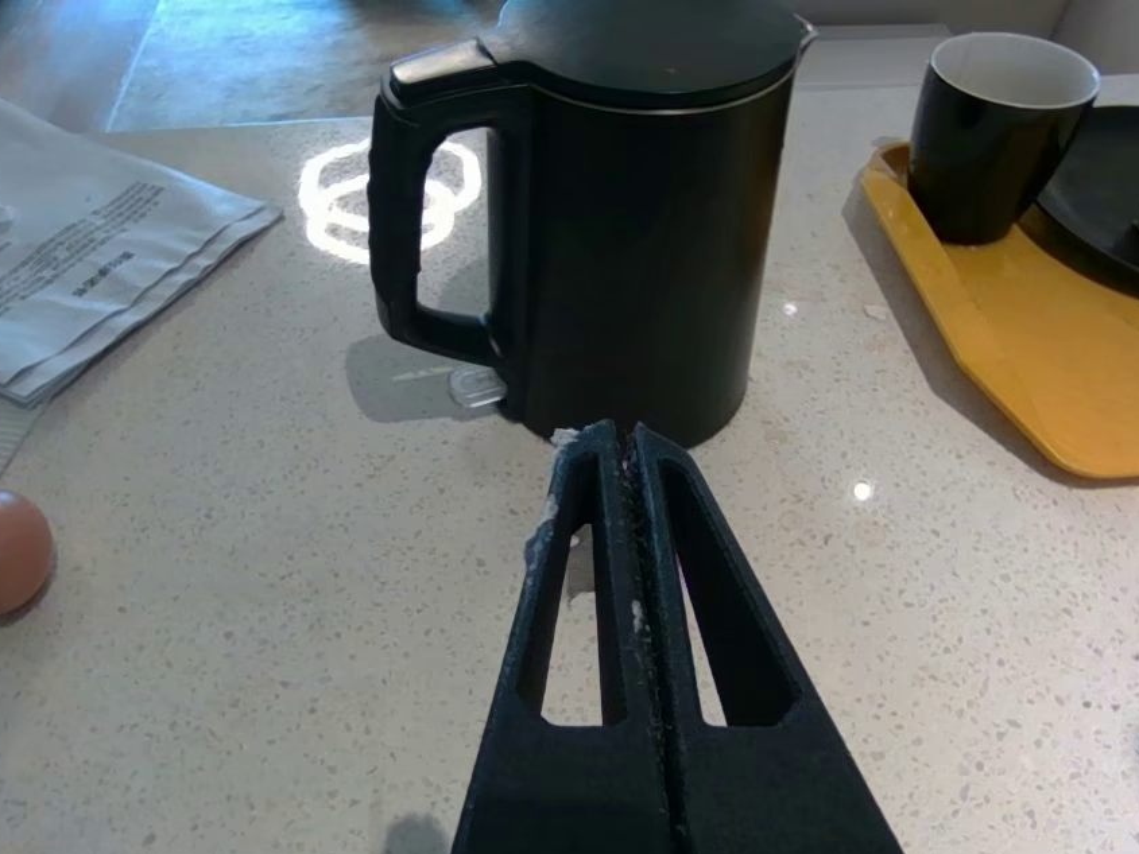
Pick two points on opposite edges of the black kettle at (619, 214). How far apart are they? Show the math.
Real size ~ 16.5 cm
Edge pixels: (368, 198), (769, 225)
Apparent size = sqrt((769 - 368)**2 + (225 - 198)**2) = 402 px
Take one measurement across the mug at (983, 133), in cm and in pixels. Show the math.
Real size ~ 8.6 cm
Edge pixels: (920, 102), (1055, 169)
Apparent size = sqrt((1055 - 920)**2 + (169 - 102)**2) = 151 px
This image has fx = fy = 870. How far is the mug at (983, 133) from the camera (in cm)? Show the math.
Distance from the camera = focal length * real size / apparent size = 870 * 8.6 / 151 = 49.5 cm
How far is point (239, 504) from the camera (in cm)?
41.9
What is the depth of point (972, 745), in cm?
34.1
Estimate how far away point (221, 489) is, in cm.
42.5
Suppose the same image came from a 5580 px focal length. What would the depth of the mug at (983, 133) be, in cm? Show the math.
Distance from the camera = focal length * real size / apparent size = 5580 * 8.6 / 151 = 317.8 cm
